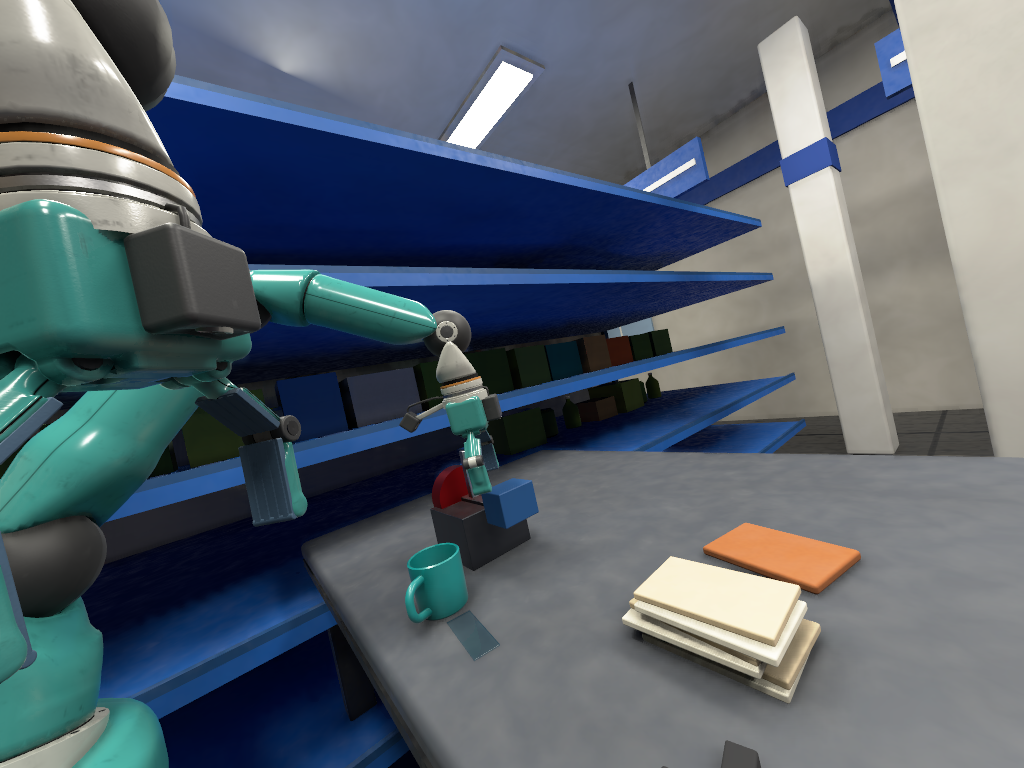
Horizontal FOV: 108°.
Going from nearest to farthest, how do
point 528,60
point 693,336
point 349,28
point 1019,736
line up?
point 1019,736, point 349,28, point 528,60, point 693,336

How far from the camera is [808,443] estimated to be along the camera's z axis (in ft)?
10.82

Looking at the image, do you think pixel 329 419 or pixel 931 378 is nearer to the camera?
pixel 329 419

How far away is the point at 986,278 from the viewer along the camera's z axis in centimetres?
122.3

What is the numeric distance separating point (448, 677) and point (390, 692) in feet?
0.27

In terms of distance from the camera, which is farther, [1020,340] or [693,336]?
[693,336]

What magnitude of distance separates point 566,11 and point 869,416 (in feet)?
11.75

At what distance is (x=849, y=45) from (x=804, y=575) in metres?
5.28

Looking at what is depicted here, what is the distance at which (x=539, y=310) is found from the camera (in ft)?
6.05

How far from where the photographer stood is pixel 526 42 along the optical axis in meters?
2.75

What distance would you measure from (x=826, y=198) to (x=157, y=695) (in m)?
3.98

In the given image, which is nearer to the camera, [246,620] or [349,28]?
[246,620]

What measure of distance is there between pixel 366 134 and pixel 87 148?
106.9 centimetres

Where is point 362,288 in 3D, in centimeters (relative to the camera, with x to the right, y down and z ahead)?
(-21.0, -13.4, 52.4)

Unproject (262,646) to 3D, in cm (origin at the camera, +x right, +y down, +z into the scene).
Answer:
(-49.1, 51.6, 73.3)

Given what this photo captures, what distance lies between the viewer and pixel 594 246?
7.651 feet

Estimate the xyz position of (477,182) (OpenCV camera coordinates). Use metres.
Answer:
(-0.122, -0.714, 1.322)

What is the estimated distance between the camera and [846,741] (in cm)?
26.0

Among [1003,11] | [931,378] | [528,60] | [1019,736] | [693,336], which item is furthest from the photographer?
[693,336]

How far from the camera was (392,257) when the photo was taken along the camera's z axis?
1.81 meters

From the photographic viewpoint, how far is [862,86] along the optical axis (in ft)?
11.21

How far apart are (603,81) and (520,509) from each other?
4.03 metres

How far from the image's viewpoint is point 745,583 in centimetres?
37.3
